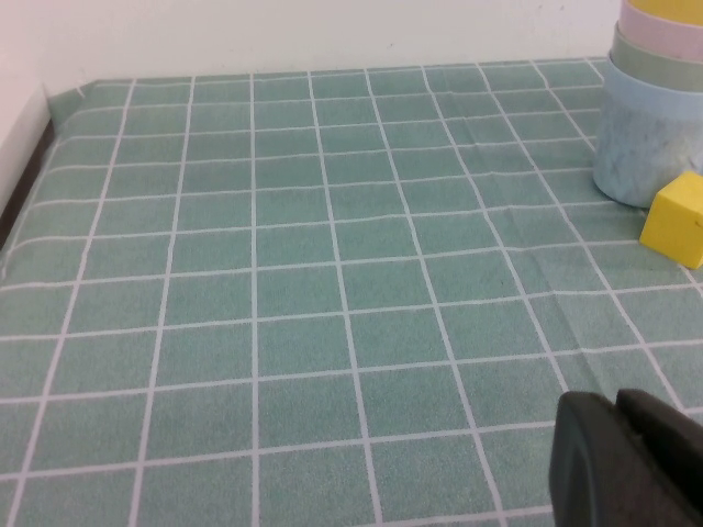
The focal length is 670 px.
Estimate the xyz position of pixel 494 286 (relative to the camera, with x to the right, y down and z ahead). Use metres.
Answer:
(0.079, 0.009, 0.370)

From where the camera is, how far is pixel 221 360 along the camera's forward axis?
32.8 cm

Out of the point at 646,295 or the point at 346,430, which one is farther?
the point at 646,295

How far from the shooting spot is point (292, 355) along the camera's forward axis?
0.33 m

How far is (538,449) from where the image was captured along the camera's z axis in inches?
11.42

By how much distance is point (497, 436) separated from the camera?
11.63 inches

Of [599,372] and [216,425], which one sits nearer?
[216,425]

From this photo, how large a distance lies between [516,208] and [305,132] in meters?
0.17

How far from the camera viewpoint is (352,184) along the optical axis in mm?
448

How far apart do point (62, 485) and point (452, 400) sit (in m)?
0.17

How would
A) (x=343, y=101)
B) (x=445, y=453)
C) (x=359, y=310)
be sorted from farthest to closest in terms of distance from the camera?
(x=343, y=101) > (x=359, y=310) > (x=445, y=453)

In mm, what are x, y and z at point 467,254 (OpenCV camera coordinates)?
(67, -9, 391)

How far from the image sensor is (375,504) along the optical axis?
0.27 meters

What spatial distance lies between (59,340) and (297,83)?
0.32 meters

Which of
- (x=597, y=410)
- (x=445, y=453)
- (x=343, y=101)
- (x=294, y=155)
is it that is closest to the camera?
(x=597, y=410)

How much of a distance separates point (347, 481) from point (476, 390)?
77 mm

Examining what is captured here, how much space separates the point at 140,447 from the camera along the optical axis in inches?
11.41

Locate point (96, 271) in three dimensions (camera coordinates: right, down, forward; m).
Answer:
(-0.145, 0.001, 0.379)

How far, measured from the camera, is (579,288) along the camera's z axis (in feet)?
1.21

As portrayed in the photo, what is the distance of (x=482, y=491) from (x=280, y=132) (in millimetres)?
319

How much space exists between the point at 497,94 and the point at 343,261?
9.78 inches

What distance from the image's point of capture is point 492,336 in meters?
0.34

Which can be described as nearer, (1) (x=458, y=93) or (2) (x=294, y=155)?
(2) (x=294, y=155)
